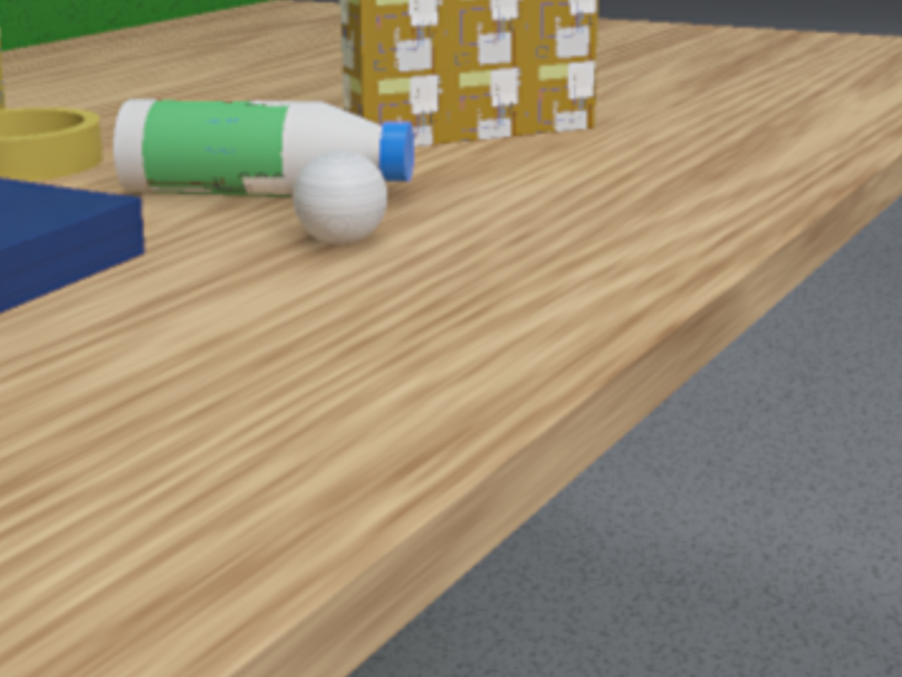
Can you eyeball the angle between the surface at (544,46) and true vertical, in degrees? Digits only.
0
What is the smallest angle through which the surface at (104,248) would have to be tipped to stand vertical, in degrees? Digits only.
0
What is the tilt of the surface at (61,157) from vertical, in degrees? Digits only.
0
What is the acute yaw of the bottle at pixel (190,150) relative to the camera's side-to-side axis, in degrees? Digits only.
8
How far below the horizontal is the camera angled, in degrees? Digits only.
21
